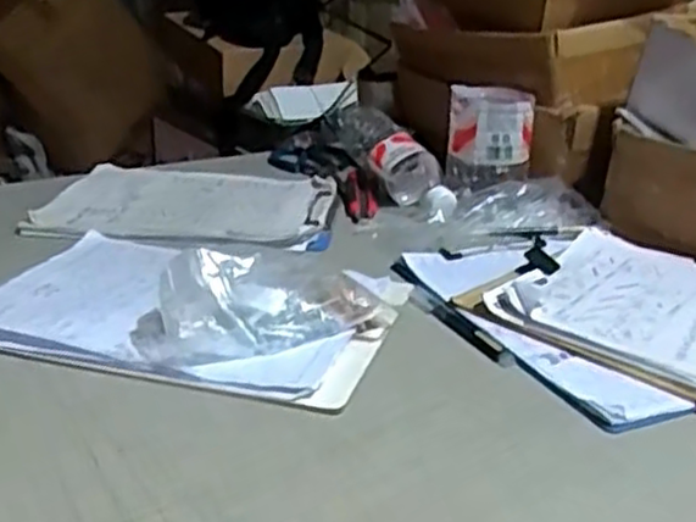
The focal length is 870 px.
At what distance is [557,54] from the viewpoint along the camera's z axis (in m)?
0.920

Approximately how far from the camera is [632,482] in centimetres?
51.3

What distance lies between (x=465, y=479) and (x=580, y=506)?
0.220 feet

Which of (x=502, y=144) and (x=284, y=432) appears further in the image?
(x=502, y=144)

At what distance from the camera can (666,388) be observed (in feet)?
1.991

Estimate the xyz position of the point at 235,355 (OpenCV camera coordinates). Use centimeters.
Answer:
(-8.1, 6.8, 63.1)

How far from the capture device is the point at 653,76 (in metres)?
0.874

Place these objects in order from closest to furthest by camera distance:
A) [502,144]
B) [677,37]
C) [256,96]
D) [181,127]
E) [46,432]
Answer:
[46,432], [677,37], [502,144], [256,96], [181,127]

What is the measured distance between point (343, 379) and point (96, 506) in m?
0.191

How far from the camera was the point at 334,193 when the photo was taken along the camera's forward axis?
998 mm

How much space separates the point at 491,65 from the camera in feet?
3.230

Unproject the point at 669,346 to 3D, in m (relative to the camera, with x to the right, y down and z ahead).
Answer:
(0.246, 0.066, 0.657)

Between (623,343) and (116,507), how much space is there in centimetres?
39.1

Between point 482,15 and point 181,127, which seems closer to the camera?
point 482,15

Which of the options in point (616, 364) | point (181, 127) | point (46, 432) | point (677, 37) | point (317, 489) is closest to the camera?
point (317, 489)

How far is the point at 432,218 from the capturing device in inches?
35.46

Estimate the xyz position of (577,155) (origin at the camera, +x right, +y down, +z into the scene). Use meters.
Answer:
(0.254, -0.117, 0.958)

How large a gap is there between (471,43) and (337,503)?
654 mm

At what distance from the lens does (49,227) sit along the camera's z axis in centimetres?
89.3

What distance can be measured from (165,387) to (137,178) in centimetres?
50.6

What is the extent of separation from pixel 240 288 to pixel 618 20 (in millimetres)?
547

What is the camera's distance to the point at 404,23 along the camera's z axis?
110.2 centimetres

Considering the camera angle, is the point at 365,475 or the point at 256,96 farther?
the point at 256,96
